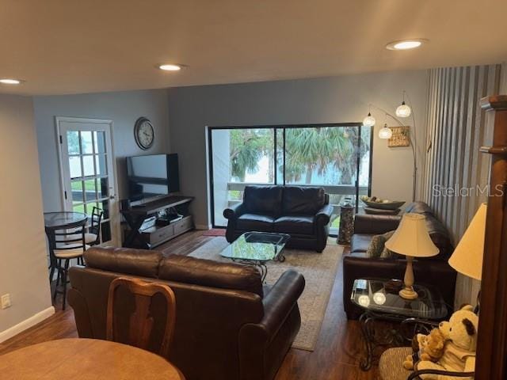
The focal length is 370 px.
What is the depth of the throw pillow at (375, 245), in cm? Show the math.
Endpoints: (379, 234), (373, 258)
Actual size ≈ 22.8 cm
Size in the image = √((379 − 373)² + (258 − 234)²) = 25 px
Depth = focal length × actual size / size in the image = 370 × 22.8 / 25 = 337.4 cm
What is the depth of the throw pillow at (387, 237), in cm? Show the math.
Endpoints: (388, 232), (387, 258)
Actual size ≈ 24.1 cm
Size in the image = √((388 − 387)² + (258 − 232)²) = 26 px
Depth = focal length × actual size / size in the image = 370 × 24.1 / 26 = 343.0 cm
